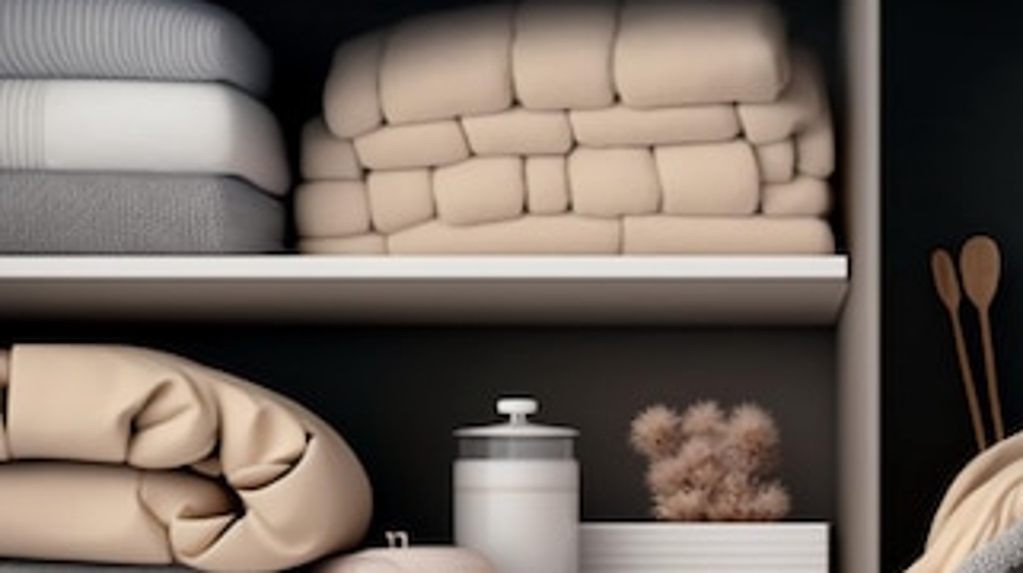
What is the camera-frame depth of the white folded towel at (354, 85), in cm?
221.6
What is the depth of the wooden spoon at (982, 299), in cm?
236.9
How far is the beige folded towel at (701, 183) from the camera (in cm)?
213.1
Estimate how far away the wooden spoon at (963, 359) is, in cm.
238.1
